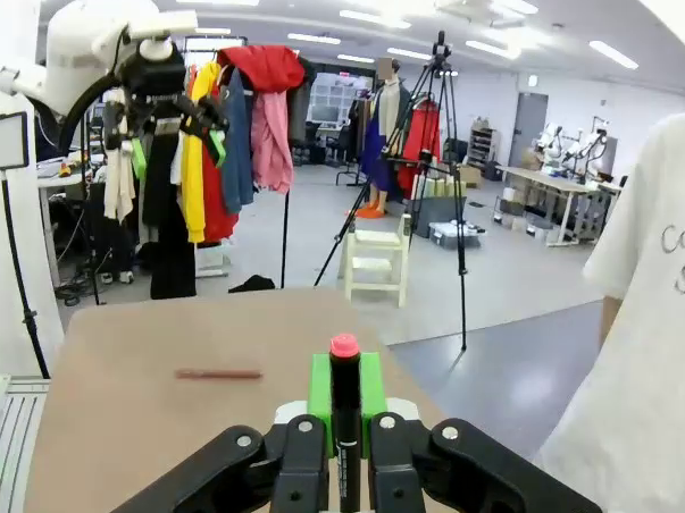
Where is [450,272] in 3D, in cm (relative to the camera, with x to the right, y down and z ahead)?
(92.6, 13.9, 346.7)

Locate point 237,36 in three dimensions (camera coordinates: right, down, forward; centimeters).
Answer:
(-144.9, -307.7, 509.4)

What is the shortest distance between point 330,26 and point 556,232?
169.07 inches

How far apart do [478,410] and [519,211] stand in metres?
4.041

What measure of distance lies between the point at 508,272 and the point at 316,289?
308.1 cm

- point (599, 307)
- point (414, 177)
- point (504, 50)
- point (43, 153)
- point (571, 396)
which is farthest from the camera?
point (504, 50)

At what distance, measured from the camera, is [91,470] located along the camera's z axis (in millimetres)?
411

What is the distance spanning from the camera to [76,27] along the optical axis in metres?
0.388

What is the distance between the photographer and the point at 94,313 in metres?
0.745

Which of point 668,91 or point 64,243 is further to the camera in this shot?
point 668,91

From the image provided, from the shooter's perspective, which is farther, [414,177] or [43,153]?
[414,177]

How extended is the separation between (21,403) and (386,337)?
6.859ft

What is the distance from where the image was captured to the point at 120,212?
1643mm

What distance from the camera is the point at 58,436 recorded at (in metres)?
0.445

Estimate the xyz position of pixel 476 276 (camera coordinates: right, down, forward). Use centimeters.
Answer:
(115.9, 16.9, 344.8)

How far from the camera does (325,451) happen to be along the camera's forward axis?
0.097m

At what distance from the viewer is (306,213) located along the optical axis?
4574 millimetres

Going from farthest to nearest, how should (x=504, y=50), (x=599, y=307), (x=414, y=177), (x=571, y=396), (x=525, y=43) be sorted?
(x=504, y=50) > (x=525, y=43) > (x=414, y=177) > (x=599, y=307) > (x=571, y=396)

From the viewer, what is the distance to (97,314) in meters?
0.741

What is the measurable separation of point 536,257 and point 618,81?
392.2cm

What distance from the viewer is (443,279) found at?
3.324 meters

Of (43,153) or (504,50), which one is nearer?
(43,153)

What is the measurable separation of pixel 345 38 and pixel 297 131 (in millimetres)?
4499
